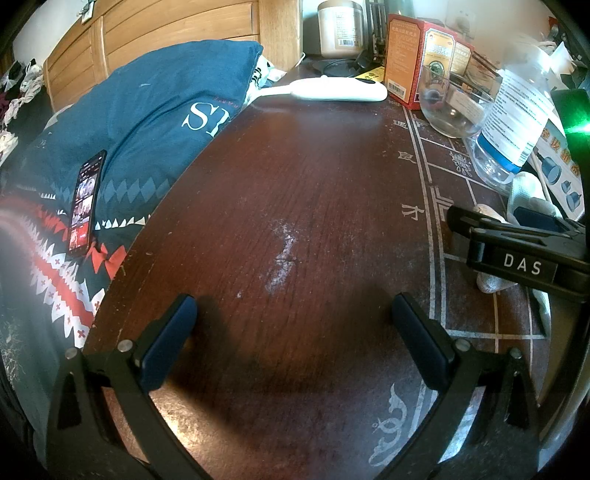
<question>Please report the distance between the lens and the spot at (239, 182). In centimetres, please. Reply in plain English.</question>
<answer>That's 16.2 centimetres.</answer>
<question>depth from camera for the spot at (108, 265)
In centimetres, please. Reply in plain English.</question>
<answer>Somewhere near 16.7 centimetres.</answer>
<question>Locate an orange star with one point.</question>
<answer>I don't see an orange star.</answer>
